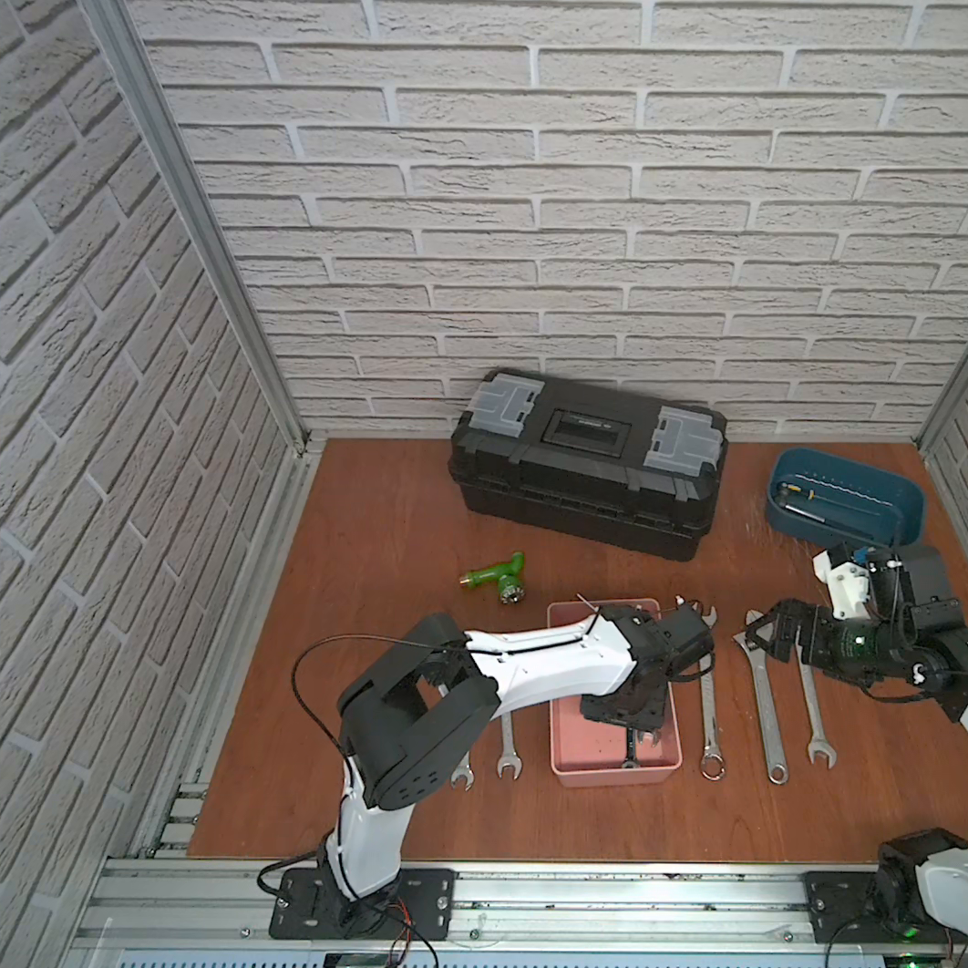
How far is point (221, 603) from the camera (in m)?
1.035
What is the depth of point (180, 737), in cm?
92.4
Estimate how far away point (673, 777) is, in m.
0.841
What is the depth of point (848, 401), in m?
1.209
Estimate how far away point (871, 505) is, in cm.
113.4
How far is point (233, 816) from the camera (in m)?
0.822
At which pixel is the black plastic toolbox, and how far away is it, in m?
(532, 452), 0.972 m
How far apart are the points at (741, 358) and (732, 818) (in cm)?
72.1
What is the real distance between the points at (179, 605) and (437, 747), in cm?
60.5
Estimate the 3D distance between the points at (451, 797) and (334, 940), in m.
0.188
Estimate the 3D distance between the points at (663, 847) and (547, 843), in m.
0.141
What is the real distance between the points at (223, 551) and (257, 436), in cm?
21.8
